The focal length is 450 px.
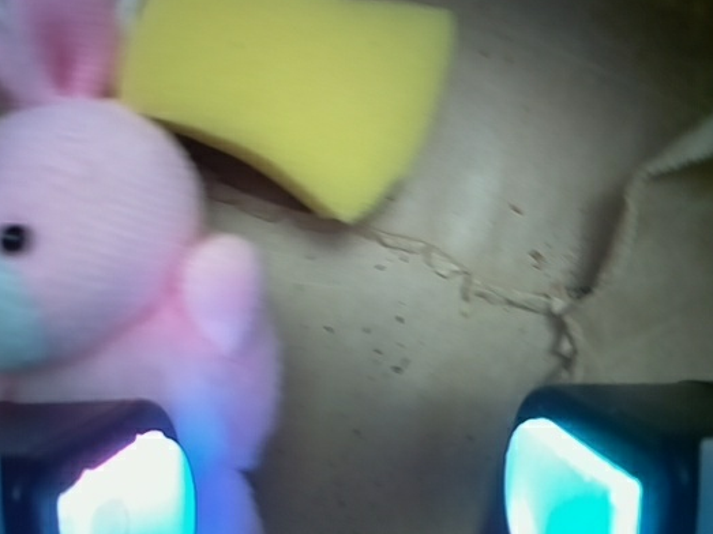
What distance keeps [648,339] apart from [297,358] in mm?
88

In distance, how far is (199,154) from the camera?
9.9 cm

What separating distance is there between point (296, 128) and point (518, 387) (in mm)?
81

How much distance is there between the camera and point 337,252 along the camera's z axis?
0.105 meters

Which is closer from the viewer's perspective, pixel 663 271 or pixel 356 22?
pixel 356 22

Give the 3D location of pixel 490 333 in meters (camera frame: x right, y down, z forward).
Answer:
(0.032, 0.016, 0.110)

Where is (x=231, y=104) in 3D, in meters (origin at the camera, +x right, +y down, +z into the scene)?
(-0.019, -0.025, 0.068)

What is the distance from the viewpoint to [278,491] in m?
0.098

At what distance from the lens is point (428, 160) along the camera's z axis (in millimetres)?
109

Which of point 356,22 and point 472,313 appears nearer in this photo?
point 356,22

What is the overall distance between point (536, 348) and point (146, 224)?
0.093 m

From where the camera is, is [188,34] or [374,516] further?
[374,516]

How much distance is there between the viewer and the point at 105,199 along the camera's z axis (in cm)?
5.7

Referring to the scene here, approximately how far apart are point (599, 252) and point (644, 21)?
0.194ft

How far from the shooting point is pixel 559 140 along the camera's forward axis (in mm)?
114

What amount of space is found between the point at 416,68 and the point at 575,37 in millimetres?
60

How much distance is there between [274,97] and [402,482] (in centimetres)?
8.7

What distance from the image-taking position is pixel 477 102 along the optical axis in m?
0.111

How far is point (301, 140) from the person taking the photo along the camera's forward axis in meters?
0.074

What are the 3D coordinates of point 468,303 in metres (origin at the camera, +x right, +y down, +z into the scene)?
(0.027, 0.009, 0.109)

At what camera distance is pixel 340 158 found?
78mm
